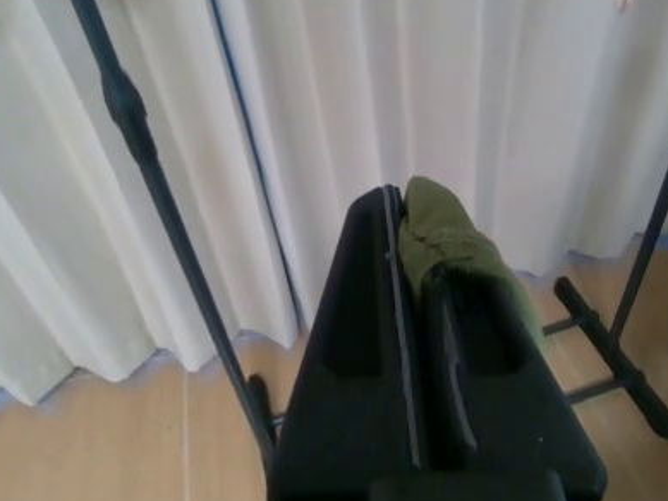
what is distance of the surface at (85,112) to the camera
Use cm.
Its depth is about 80.3 centimetres.

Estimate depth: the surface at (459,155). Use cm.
It's roughly 102.7 centimetres from the lens.

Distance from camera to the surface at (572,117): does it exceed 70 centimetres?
Yes

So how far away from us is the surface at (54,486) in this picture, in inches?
Approximately 46.3 inches.

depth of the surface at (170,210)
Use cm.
I'd say 63.5 centimetres.

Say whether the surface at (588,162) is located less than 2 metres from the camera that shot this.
Yes

